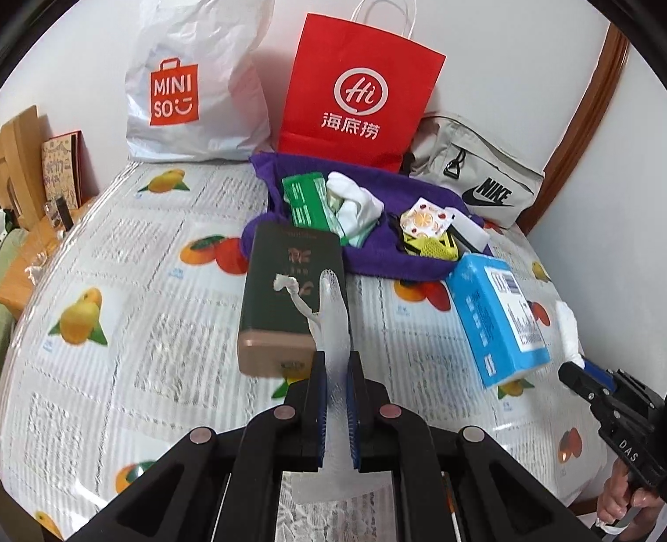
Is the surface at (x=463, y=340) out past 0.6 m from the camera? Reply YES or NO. NO.
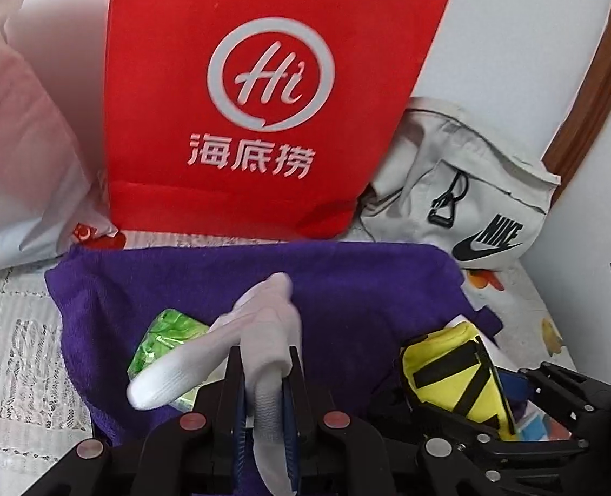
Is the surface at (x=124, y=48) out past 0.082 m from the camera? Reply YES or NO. YES.
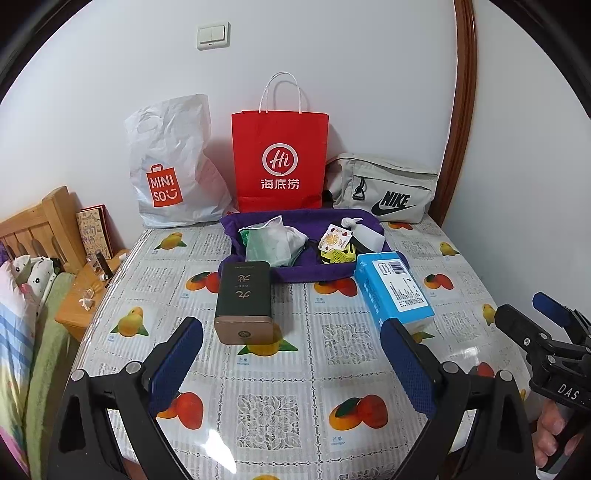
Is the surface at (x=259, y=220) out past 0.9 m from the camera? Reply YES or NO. NO.
